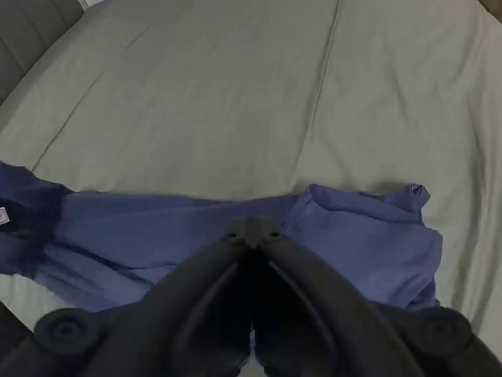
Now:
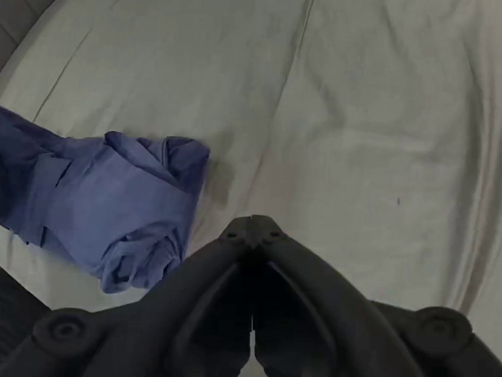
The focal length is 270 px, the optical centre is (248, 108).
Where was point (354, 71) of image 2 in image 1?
[366, 138]
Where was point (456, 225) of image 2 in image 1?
[457, 283]
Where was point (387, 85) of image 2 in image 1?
[397, 153]
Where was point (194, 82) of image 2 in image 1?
[210, 142]
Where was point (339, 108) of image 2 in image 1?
[352, 175]
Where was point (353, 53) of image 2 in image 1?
[365, 120]
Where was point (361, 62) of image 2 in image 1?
[372, 129]
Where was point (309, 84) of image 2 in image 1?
[324, 151]
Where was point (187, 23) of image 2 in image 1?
[202, 78]
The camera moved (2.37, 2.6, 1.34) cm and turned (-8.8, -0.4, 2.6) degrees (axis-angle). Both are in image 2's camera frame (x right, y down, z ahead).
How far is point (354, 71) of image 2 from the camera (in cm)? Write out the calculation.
Same point in image 1: (366, 138)
Lens distortion: too large to triangulate
Depth ~ 29.0 cm
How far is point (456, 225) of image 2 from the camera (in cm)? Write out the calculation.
Same point in image 1: (457, 283)
Lens distortion: too large to triangulate
Depth ~ 17.5 cm
